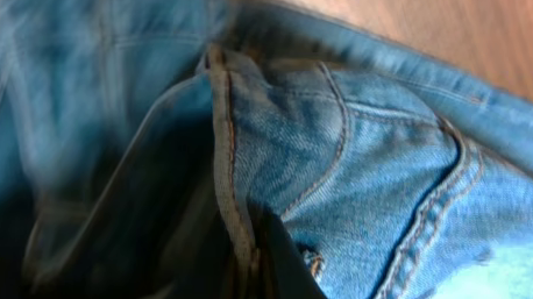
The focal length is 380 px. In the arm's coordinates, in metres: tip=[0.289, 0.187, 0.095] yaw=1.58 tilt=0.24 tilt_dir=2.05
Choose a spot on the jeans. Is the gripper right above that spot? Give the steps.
Jeans: at (184, 104)
Spot straight below the gripper: (204, 92)
Offset right in the image ≈ -0.011 m
Offset up in the image ≈ 0.003 m
Image right, in the arm's axes = (cos(yaw), sin(yaw)) = (cos(1.58), sin(1.58)) = (-0.009, 1.000)
Image up, in the arm's axes = (-sin(yaw), cos(yaw)) = (-1.000, -0.009)
Move = offset right × image right + offset up × image up = -0.011 × (-0.009, 1.000) + 0.003 × (-1.000, -0.009) = (-0.003, -0.011) m
New position = tip + move = (0.289, 0.187) + (-0.003, -0.011) = (0.286, 0.176) m
Length of the move = √((-0.003)² + (-0.011)²) = 0.011 m
Lined up (within 0.02 m)? 0.011 < 0.02, so yes
